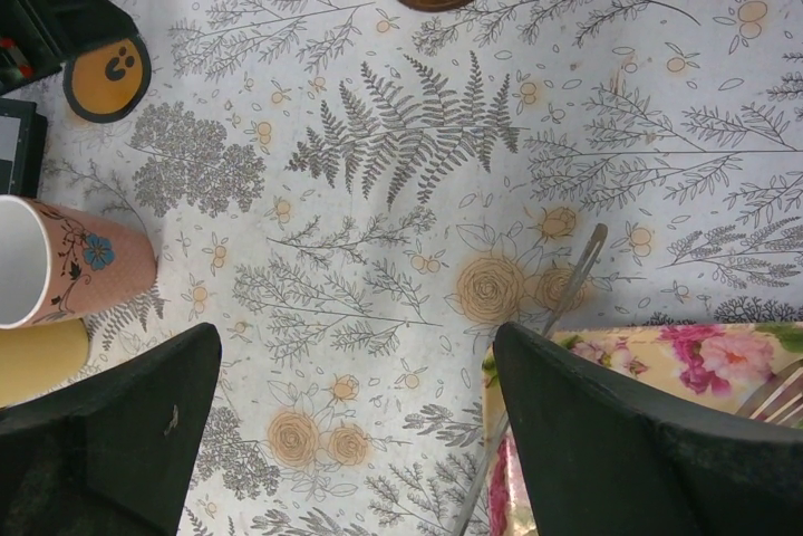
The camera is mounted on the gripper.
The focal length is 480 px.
<question>In a left-right mirrored copy of this photo, which side shows the round orange smiley-face coaster near (106, 80), right or left?</question>
<answer>Right.</answer>
<question>Swiping the mug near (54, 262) toward the gripper: right or left, from the camera's view?</question>
<answer>Right.</answer>
